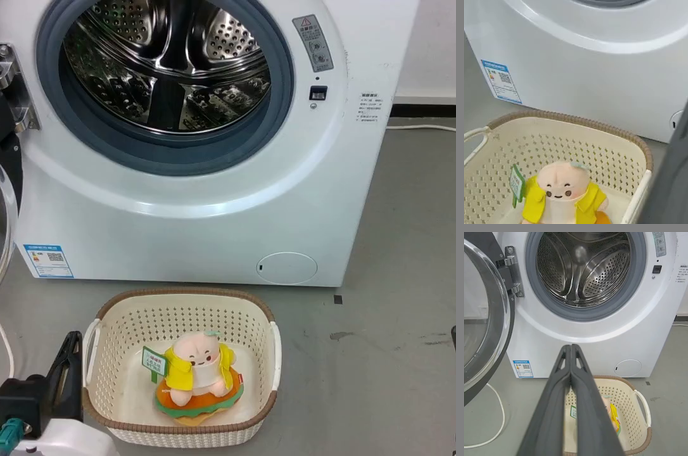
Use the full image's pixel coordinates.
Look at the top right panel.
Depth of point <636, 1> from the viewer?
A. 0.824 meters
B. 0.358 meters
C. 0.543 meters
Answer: C. 0.543 meters
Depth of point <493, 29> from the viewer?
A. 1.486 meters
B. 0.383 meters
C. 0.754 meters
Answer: C. 0.754 meters
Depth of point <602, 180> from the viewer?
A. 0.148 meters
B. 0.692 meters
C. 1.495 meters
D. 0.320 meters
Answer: B. 0.692 meters
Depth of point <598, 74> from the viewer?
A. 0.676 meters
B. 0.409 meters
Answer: A. 0.676 meters
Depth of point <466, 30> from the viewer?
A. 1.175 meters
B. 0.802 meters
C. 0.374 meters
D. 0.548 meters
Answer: B. 0.802 meters
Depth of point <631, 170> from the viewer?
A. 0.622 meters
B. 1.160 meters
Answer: A. 0.622 meters
